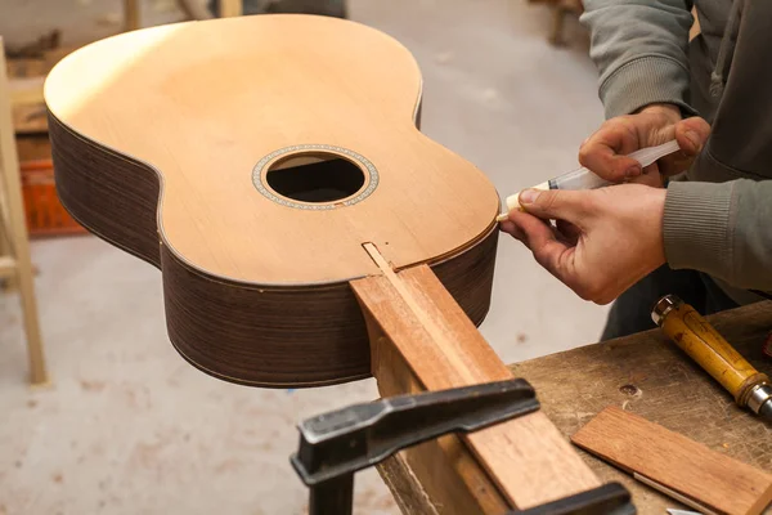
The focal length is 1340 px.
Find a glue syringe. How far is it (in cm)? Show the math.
Pixel: (589, 177)
Opposite edges: (497, 216), (677, 144)
Apparent size = √((677 − 497)² + (216 − 144)²) = 194 px
Physical size ≈ 15.0 cm
Depth = focal length × physical size / apparent size = 1340 × 15.0 / 194 = 103.6 cm
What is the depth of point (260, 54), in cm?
119.6
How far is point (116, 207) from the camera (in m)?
1.063
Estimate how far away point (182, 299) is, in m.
0.956
